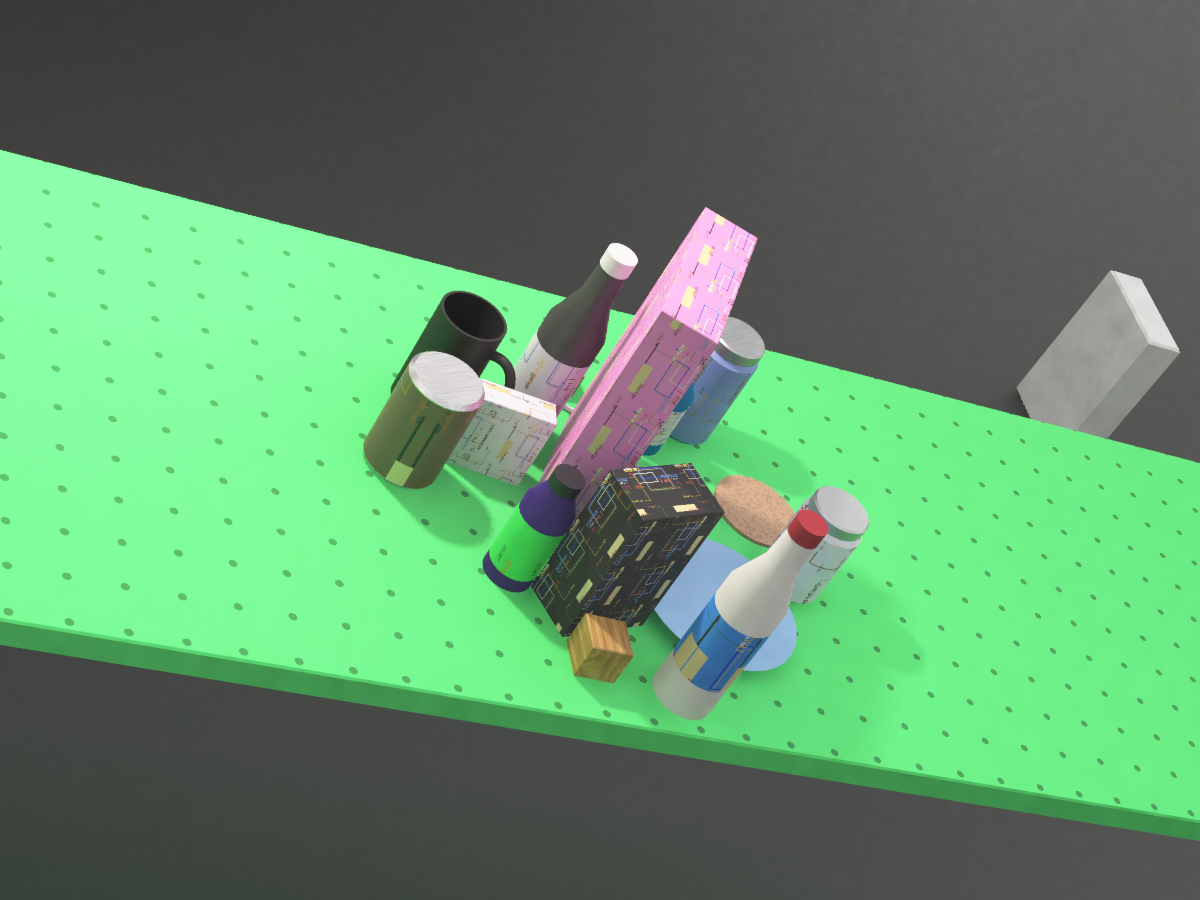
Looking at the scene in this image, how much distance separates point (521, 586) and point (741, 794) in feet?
3.201

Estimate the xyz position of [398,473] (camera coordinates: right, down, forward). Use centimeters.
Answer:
(-18.0, 2.1, 209.9)

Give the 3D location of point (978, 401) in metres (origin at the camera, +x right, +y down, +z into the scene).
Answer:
(0.638, -0.082, 3.952)

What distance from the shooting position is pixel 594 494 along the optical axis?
6.661 feet

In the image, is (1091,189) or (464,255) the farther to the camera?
(1091,189)

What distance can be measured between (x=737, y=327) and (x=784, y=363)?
255 mm

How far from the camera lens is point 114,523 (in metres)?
1.912

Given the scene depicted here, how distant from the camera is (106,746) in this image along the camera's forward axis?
8.339ft

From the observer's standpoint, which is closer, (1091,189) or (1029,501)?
(1029,501)

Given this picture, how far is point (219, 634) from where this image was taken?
1.880 meters

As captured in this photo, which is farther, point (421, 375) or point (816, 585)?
point (816, 585)

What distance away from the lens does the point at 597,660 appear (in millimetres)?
2036

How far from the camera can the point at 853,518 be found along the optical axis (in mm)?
2224

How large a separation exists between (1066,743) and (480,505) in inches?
25.30

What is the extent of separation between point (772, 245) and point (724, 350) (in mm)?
1725

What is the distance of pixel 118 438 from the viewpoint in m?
1.985

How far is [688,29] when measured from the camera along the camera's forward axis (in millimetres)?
4420
